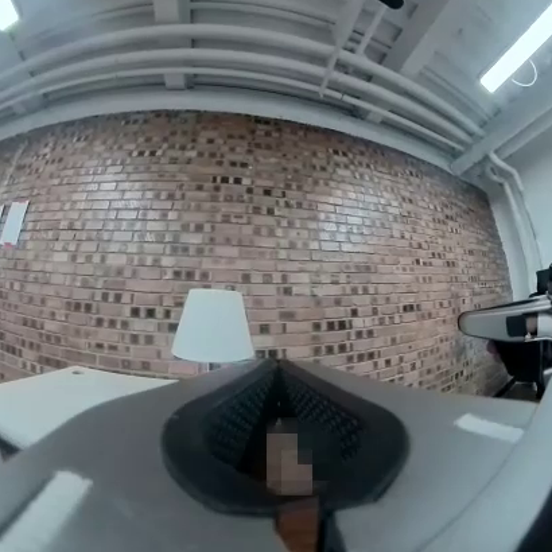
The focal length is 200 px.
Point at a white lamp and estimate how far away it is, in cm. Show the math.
Pixel: (214, 329)
Edges: (178, 327), (247, 327)
Apparent size = 247 - 178 = 69 px
Real size ≈ 16.9 cm
Depth = focal length · real size / apparent size = 200 · 16.9 / 69 = 49.0 cm
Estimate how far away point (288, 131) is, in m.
1.296
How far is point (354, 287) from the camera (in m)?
1.075
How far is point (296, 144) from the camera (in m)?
1.272
